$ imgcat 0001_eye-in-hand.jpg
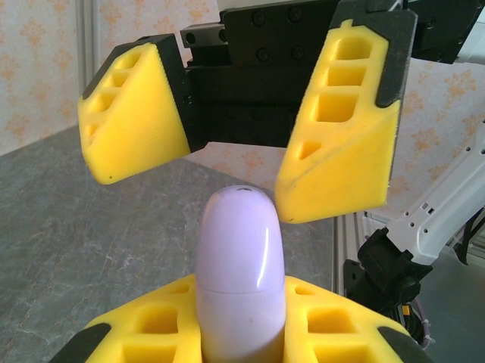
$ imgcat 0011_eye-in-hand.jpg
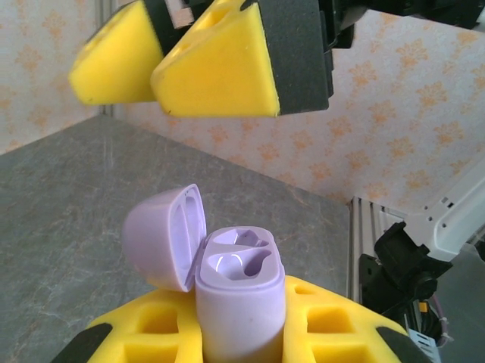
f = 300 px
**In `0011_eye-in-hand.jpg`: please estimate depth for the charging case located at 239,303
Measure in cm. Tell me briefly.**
It's about 5.9 cm away.

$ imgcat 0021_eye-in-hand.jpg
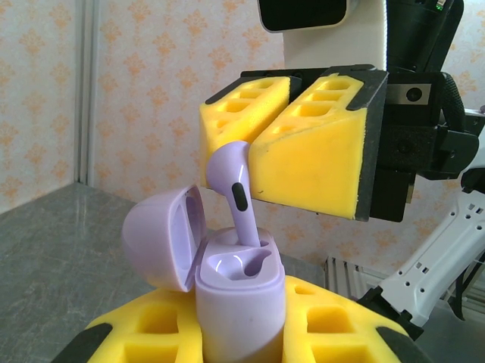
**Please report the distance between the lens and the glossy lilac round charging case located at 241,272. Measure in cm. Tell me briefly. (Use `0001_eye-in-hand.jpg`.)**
5.9 cm.

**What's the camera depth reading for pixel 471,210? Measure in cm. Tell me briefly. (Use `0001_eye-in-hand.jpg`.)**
36.4 cm, roughly.

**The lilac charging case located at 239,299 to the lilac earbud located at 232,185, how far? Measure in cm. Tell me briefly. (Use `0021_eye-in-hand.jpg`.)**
Around 3.0 cm.

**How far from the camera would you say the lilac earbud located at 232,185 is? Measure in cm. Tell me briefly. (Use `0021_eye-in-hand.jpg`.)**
About 7.8 cm.

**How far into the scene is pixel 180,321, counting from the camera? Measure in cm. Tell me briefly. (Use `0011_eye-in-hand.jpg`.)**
The depth is 6.4 cm.

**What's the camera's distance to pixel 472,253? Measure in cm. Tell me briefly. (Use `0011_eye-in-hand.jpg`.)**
It's 67.2 cm away.

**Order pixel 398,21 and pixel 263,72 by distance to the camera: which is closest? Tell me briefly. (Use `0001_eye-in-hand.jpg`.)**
Pixel 398,21.

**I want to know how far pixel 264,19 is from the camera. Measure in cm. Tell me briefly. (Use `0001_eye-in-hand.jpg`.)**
The camera is 12.7 cm from pixel 264,19.

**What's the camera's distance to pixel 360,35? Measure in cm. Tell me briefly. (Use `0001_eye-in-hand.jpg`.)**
The camera is 9.1 cm from pixel 360,35.

